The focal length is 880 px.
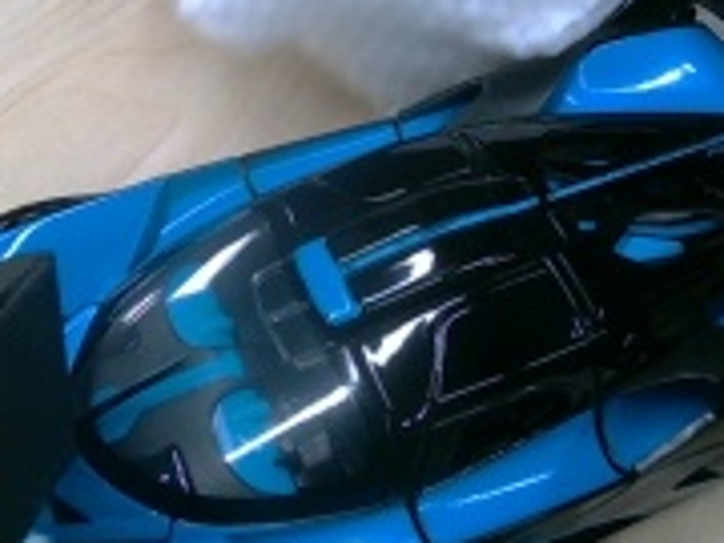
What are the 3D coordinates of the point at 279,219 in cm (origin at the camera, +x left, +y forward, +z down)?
(1.0, 10.9, -0.7)

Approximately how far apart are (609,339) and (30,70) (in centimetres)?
12.0

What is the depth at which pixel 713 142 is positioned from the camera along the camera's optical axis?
12.0 centimetres

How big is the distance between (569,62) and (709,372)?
5.3 cm

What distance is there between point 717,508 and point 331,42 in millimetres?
92

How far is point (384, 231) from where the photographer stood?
0.104m

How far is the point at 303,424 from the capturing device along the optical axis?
97mm

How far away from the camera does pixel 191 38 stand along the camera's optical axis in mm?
171

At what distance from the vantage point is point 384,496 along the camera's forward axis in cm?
9.6

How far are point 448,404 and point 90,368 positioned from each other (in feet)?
0.142

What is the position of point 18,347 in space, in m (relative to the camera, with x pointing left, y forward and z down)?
(0.032, 0.080, 0.007)

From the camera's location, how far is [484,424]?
0.098 meters

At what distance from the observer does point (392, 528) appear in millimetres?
95

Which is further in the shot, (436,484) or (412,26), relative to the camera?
(412,26)

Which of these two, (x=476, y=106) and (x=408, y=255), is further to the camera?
(x=476, y=106)

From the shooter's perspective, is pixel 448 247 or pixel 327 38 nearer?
pixel 448 247

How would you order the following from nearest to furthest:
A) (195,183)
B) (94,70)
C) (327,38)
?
1. (195,183)
2. (327,38)
3. (94,70)

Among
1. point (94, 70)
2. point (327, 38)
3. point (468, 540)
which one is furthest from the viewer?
point (94, 70)

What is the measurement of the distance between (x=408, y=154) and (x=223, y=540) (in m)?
0.053

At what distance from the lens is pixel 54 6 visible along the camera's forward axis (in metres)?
0.175

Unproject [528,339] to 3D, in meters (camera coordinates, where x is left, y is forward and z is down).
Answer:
(-0.019, 0.100, 0.008)

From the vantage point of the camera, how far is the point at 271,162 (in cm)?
12.4

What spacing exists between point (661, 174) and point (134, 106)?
0.094 metres
